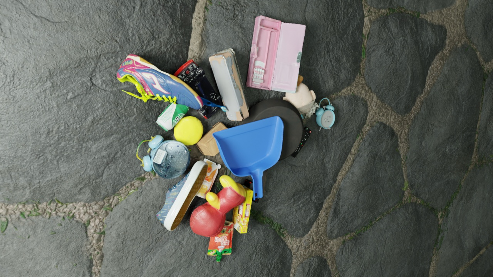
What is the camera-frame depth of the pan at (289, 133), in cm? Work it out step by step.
Edges: (252, 105), (298, 146)
Actual size across the line of sight ≈ 21.4 cm
Size in the image = √((298 - 252)² + (146 - 105)²) = 62 px
Focal length ≈ 350 px
Depth = focal length × actual size / size in the image = 350 × 21.4 / 62 = 120.8 cm
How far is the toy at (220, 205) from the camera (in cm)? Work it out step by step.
Edges: (236, 182), (196, 234)
Actual size across the line of sight ≈ 21.1 cm
Size in the image = √((236 - 196)² + (234 - 182)²) = 66 px
Depth = focal length × actual size / size in the image = 350 × 21.1 / 66 = 111.9 cm
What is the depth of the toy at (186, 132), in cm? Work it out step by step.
Edges: (173, 130), (203, 130)
Actual size across the line of sight ≈ 9.2 cm
Size in the image = 203 - 173 = 30 px
Depth = focal length × actual size / size in the image = 350 × 9.2 / 30 = 107.3 cm
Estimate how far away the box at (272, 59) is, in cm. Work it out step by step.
Edges: (280, 20), (270, 90)
Actual size across the line of sight ≈ 23.6 cm
Size in the image = √((280 - 270)² + (90 - 20)²) = 71 px
Depth = focal length × actual size / size in the image = 350 × 23.6 / 71 = 116.3 cm
